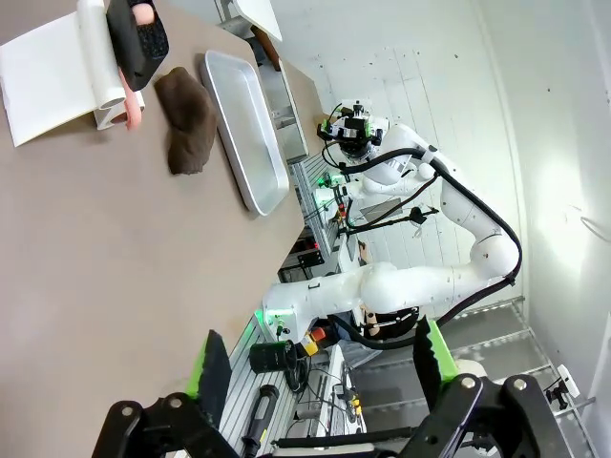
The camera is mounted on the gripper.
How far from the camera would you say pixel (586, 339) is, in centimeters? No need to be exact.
226 centimeters

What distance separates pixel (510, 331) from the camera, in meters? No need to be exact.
3.74 meters

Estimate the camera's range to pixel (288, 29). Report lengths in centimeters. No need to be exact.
358 centimeters

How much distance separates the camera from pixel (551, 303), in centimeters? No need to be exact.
306 centimeters

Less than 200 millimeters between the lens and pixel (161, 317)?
no

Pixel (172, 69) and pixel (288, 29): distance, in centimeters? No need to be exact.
388 centimeters

